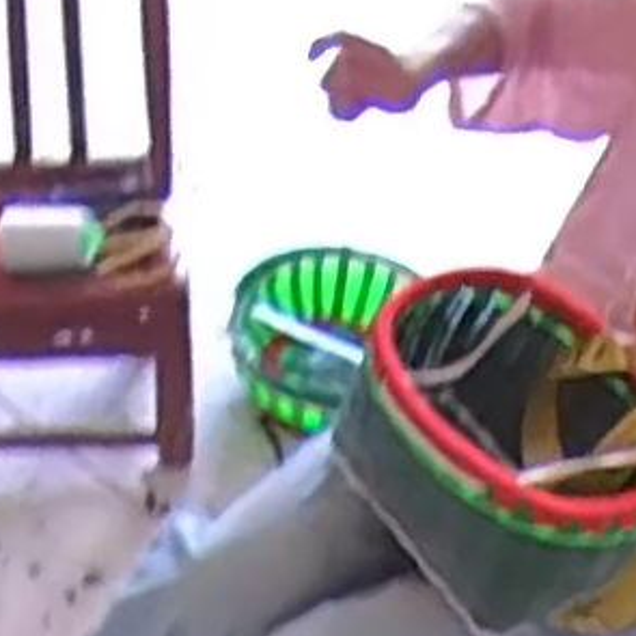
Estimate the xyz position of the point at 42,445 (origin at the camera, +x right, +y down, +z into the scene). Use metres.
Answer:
(-0.343, 0.158, 1.632)

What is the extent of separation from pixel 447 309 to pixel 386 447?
0.164 metres

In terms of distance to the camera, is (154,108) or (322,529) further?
(154,108)

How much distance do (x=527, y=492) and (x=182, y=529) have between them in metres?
0.340

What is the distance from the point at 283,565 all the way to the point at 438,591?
12.4cm

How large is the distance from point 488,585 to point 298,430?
717mm

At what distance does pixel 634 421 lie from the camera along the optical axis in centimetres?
101.0

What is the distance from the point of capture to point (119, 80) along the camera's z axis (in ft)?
5.529

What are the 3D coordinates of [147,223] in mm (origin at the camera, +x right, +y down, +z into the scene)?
(-202, -111, 1579)

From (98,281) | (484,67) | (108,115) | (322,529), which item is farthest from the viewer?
(108,115)

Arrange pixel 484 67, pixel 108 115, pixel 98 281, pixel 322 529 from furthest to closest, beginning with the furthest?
1. pixel 108 115
2. pixel 98 281
3. pixel 484 67
4. pixel 322 529

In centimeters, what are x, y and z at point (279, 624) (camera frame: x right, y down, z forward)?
(-2.9, 23.3, 100.3)

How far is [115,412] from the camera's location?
1703 mm

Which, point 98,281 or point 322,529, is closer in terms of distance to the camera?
point 322,529

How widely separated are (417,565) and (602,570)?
0.477 ft

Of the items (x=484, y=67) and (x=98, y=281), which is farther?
(x=98, y=281)

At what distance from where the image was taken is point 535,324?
107.8cm

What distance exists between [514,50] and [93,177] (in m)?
0.545

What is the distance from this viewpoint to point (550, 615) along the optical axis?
3.297 feet

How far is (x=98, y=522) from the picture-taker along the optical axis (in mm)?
1640

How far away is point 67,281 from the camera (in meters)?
1.503

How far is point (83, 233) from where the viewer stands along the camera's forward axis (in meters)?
1.479

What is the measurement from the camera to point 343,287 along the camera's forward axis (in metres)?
1.783
